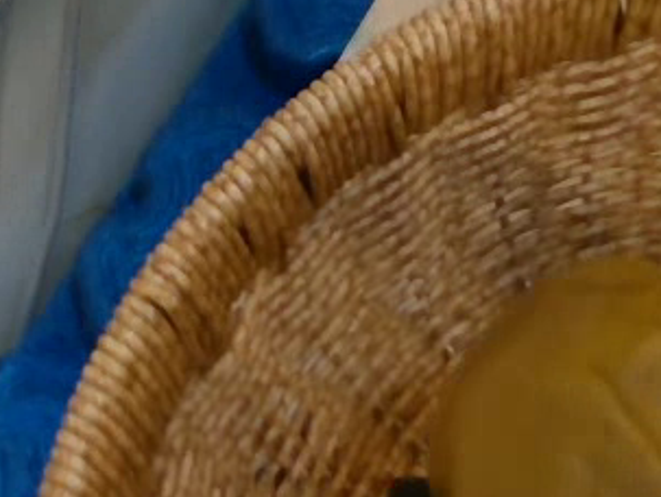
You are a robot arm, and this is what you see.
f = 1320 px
(1) For this image, determine the depth of the point at [391, 419]. Use cm. Just the number.
Solution: 26.9
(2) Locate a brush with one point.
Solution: Not in the image.
(3) What's the as-the-crow-flies distance from the basket wall at [317, 336] to the point at [282, 138]? Use cm. Just the number.
Solution: 4.2
